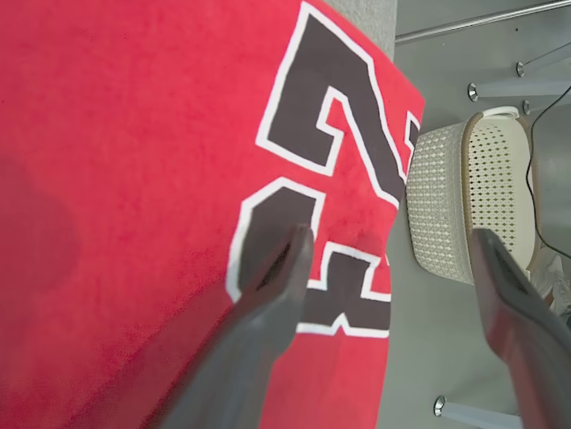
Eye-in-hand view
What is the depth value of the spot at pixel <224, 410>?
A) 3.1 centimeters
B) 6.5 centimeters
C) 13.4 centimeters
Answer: B
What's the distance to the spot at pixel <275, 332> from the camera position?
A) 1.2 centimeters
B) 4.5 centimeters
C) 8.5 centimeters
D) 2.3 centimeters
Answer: C
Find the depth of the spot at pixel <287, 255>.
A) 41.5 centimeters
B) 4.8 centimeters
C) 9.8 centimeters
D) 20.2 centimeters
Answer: C
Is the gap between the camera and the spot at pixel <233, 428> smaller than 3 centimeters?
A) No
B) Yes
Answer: A
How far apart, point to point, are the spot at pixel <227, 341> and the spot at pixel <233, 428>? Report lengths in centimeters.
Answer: 1.5 centimeters
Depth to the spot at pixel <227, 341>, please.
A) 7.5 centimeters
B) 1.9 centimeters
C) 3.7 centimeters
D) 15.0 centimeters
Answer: A
